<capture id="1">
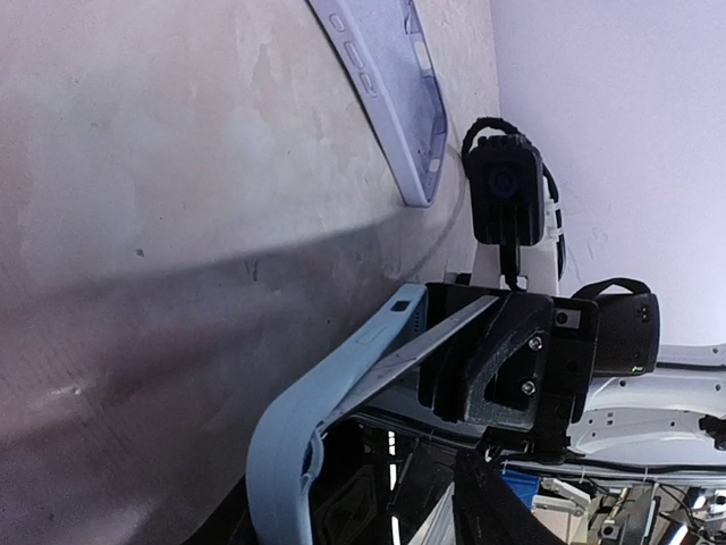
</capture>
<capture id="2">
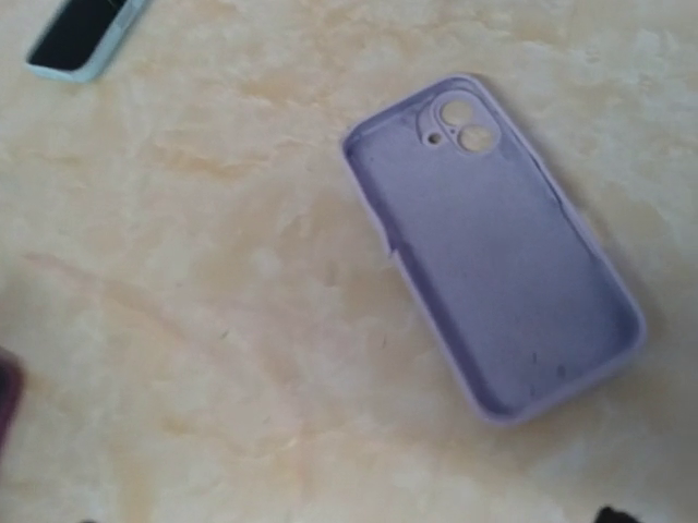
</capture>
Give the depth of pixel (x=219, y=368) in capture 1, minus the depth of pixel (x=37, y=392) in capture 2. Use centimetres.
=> -16.9 cm
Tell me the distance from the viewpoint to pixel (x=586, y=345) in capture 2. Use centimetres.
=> about 20.9 cm
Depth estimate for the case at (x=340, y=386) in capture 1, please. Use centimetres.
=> about 7.7 cm
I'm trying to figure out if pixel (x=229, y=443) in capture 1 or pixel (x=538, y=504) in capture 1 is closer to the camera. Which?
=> pixel (x=229, y=443) in capture 1
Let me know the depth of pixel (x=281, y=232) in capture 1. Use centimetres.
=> about 11.5 cm
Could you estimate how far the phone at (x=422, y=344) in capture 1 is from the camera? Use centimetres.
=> about 11.3 cm
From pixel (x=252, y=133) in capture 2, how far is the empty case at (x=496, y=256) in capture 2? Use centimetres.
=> about 14.1 cm
